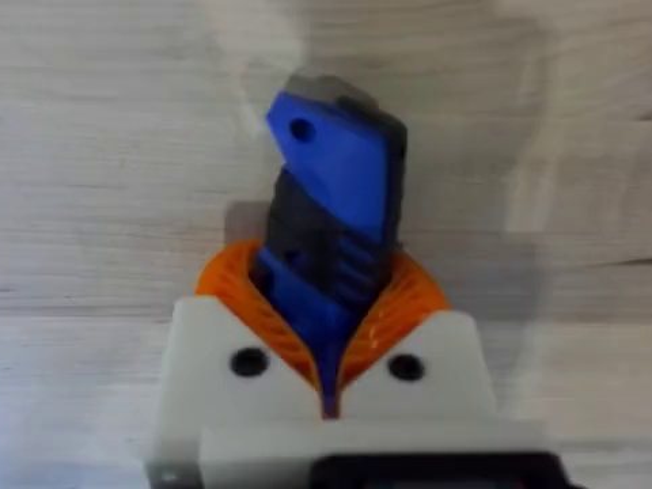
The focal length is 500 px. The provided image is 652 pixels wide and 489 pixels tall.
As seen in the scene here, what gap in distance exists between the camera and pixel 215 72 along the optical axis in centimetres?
16.5

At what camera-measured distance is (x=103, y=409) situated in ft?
0.767

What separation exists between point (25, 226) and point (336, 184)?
12.0cm

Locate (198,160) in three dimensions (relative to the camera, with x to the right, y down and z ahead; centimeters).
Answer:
(-4.6, -3.0, 17.9)

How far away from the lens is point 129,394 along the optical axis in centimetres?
23.1

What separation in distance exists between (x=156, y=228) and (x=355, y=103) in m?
0.089

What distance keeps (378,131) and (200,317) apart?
85 millimetres

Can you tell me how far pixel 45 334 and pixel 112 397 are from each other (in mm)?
43

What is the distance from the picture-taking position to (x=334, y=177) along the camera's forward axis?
167 mm

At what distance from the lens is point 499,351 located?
23.2 cm

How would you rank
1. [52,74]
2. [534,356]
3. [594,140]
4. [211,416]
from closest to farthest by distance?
[211,416] < [52,74] < [594,140] < [534,356]

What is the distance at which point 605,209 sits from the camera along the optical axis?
0.199m

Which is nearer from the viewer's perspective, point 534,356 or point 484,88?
point 484,88

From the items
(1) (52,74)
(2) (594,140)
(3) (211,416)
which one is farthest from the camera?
(2) (594,140)

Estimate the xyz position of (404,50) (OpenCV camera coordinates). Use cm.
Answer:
(2.6, -6.5, 16.5)

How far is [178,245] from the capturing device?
0.195m

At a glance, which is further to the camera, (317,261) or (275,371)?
(317,261)

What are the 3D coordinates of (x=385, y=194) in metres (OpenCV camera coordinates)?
(0.020, -0.017, 0.168)

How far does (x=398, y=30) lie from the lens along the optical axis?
0.162 meters

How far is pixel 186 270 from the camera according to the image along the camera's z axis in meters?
0.201

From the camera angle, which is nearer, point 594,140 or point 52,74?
point 52,74

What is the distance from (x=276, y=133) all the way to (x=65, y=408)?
168 mm

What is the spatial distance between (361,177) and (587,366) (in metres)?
0.157
